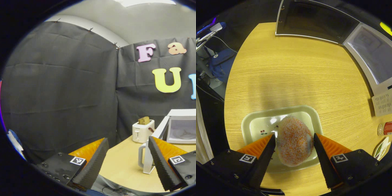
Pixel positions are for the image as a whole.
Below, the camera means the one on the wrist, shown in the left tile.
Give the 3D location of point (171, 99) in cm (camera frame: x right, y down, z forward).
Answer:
(76.7, 1.2, 67.3)

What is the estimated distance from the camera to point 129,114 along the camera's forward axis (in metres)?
1.04

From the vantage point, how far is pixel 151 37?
5.761 feet

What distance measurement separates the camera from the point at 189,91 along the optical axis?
0.51 meters

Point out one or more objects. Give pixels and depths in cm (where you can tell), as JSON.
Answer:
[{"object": "white toaster", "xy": [143, 131], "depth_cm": 53.3}, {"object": "microwave door", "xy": [145, 159]}]

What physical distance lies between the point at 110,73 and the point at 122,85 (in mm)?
246

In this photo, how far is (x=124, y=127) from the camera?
1.10 metres

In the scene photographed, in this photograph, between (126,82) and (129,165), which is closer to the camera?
(129,165)

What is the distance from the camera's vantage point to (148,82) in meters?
0.88

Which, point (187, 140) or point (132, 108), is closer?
point (187, 140)

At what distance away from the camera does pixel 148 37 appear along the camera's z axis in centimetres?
178.4

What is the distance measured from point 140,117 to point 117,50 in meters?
1.29

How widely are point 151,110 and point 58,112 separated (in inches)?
37.38

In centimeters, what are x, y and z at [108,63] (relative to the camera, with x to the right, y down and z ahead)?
(11.6, -53.5, 110.2)

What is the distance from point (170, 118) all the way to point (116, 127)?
842 mm

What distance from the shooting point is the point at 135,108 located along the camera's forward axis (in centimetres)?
98.5

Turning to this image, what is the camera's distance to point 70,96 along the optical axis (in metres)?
0.78

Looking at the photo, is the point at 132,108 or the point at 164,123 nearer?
the point at 164,123
